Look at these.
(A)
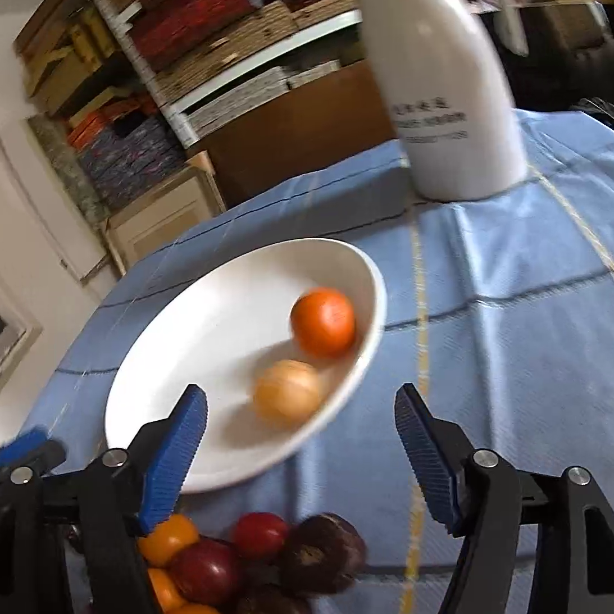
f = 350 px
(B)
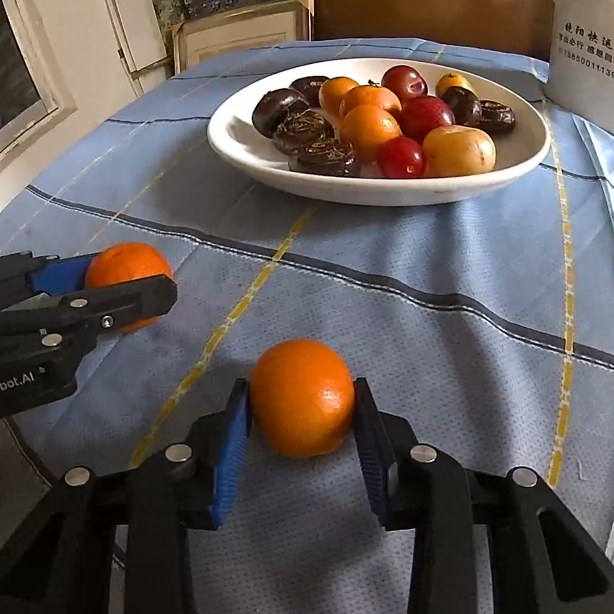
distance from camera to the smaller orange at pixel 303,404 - 0.10 m
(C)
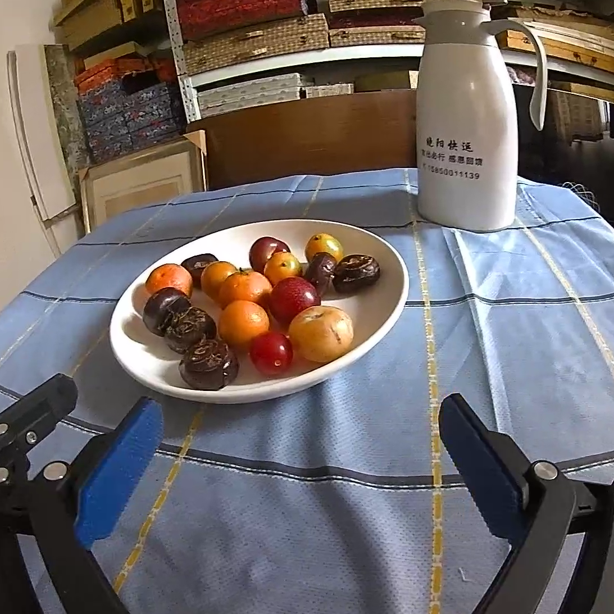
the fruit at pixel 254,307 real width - 0.04 m
